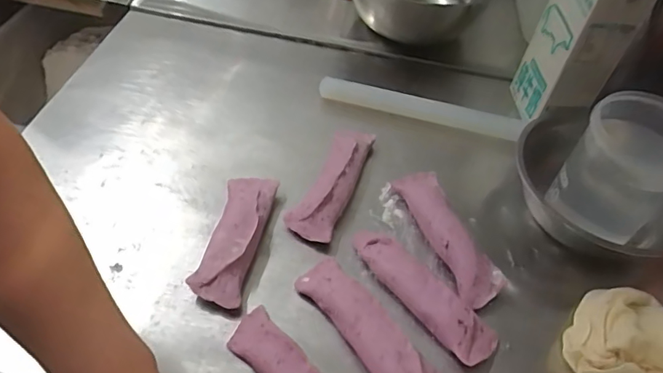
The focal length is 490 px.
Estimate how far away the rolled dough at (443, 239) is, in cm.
48.4
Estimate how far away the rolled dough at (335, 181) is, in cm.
51.4
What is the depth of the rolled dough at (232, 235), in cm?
46.3
